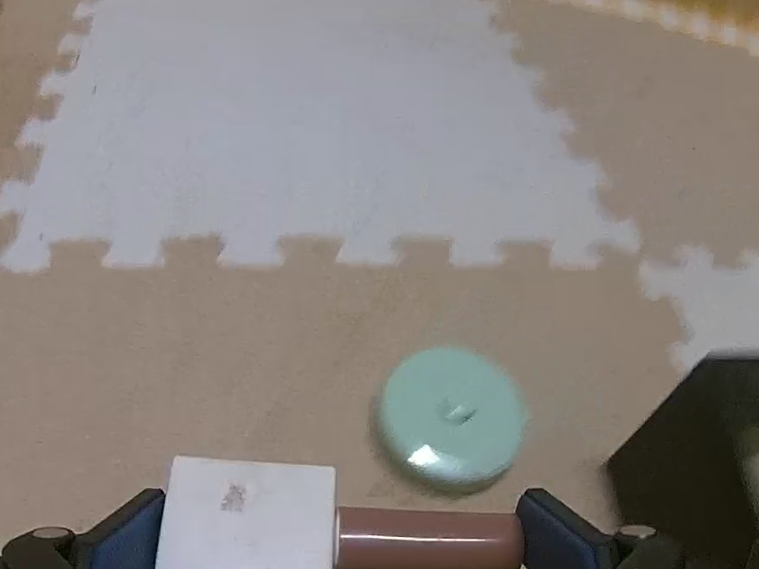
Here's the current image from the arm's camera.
the mint-green disc grip opening (millimetres) = 48
farther object (the brown tube | the mint-green disc) = mint-green disc
the small white box camera distance (millimetres) = 132
Euclidean the small white box at (x=247, y=535)–the brown tube at (x=377, y=543) (millimetres) = 28
